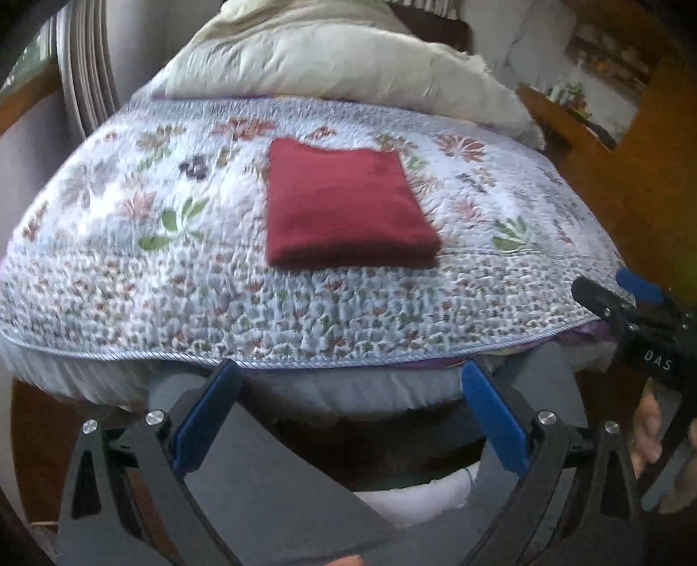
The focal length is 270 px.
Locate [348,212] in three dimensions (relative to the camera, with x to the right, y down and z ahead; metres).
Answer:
(0.000, -0.094, 0.354)

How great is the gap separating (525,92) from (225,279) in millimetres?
2791

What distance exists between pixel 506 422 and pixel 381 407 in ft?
1.19

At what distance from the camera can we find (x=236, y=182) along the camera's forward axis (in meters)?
0.41

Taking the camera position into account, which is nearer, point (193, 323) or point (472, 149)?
point (193, 323)

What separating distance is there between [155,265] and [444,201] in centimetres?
50.3

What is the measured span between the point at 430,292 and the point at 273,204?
0.25 m

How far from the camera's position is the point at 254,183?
415 mm

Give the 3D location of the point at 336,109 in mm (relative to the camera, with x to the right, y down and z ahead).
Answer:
(-37, -534, 715)

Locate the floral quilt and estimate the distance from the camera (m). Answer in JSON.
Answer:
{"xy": [128, 244], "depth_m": 0.315}

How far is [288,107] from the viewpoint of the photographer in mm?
680

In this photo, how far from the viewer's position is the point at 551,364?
1.123 feet

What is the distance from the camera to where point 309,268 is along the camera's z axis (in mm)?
347

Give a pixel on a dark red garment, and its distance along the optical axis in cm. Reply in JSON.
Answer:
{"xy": [345, 204], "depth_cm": 36.1}

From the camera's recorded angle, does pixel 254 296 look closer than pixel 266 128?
Yes

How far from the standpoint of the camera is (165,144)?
18.45 inches

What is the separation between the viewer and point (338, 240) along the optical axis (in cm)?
33.4

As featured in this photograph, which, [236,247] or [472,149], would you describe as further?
[472,149]

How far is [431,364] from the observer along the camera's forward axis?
366 mm
